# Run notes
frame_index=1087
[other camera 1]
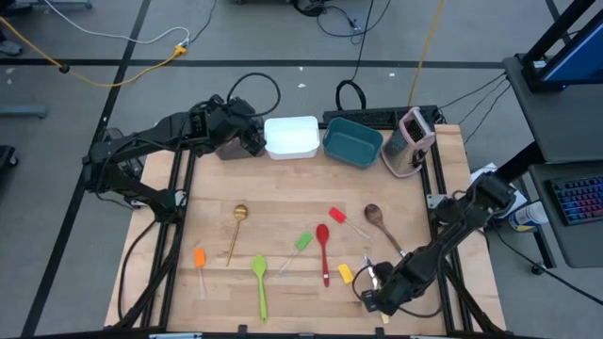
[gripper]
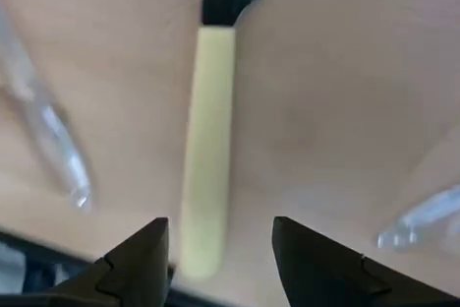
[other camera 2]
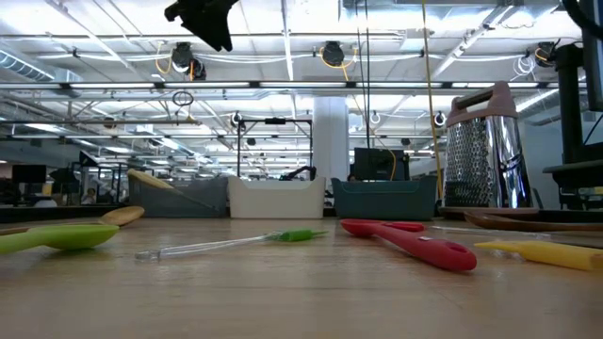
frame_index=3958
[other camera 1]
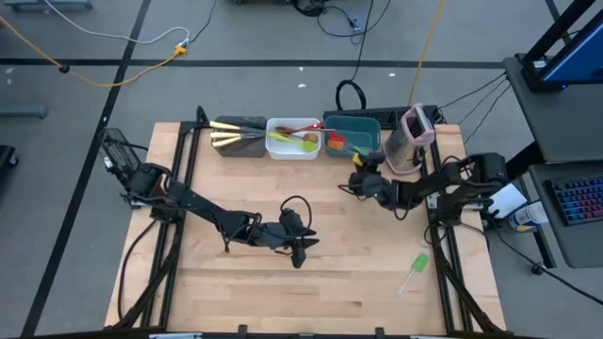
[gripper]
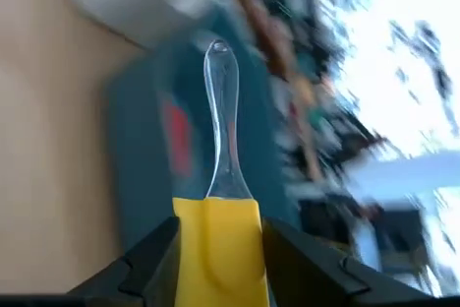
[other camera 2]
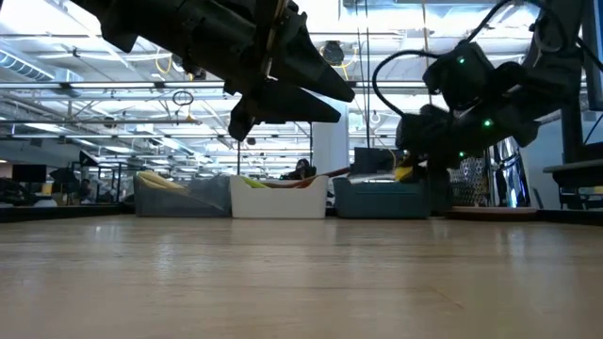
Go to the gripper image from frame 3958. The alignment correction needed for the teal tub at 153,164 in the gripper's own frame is 1 in left and 0 in up.
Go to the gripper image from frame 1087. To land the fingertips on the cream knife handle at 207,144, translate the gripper 0 in left, 1 in up and 1 in forward.
